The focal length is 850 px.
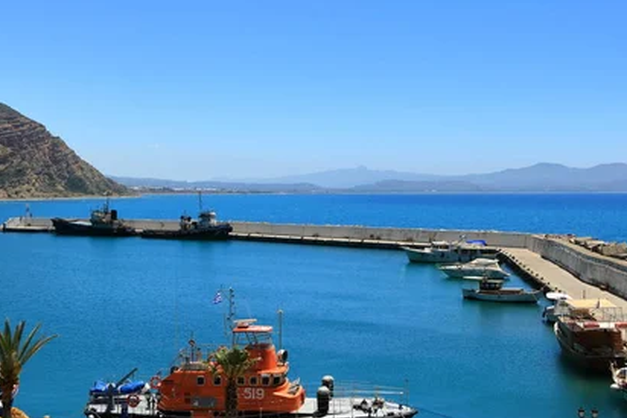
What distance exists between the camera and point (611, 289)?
6629 centimetres

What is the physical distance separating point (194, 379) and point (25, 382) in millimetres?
13057

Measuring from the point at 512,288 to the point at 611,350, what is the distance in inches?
1276

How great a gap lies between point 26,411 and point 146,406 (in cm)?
655

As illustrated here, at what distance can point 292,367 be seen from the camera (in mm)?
45678

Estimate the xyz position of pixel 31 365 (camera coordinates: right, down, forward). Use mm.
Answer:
(-15360, 8537, 45261)

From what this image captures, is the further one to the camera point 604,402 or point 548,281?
point 548,281

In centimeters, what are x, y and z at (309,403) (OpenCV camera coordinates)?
(-16, 782, 3407)

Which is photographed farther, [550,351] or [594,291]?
[594,291]

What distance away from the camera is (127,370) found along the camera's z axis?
4422cm

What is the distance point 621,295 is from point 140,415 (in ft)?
138

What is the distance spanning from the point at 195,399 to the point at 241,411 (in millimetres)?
1853

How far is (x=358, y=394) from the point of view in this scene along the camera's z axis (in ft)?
126

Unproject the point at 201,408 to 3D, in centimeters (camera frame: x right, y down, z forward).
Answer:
(-436, 778, 3285)

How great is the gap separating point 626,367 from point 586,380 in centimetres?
368

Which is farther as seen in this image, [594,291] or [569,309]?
[594,291]

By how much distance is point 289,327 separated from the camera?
5902cm

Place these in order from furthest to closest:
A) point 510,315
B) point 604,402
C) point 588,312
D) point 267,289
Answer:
point 267,289
point 510,315
point 588,312
point 604,402

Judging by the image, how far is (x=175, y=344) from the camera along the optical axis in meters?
51.3

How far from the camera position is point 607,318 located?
49741 mm

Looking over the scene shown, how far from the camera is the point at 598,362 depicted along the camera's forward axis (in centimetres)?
4495

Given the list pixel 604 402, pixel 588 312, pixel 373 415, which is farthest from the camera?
pixel 588 312

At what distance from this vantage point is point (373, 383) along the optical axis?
4213 cm
